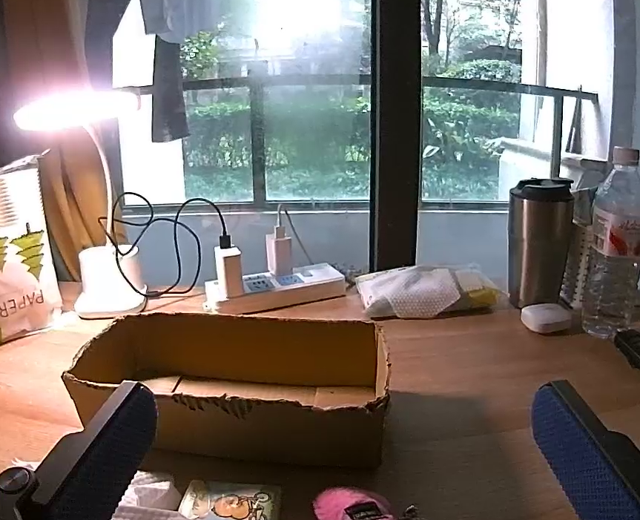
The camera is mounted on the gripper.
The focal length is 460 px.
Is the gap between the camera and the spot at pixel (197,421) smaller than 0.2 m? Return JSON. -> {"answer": false}
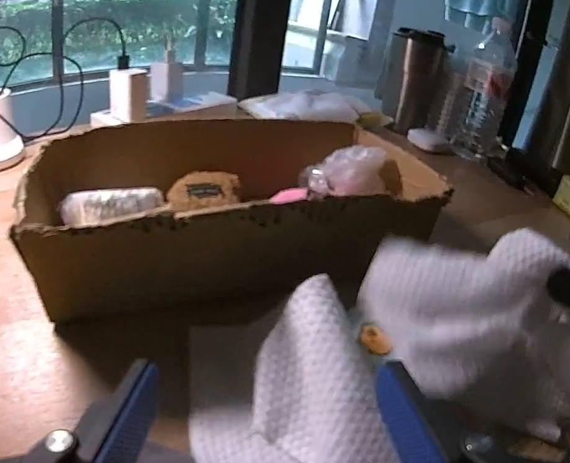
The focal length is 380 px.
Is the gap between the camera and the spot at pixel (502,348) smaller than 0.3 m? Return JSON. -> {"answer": true}
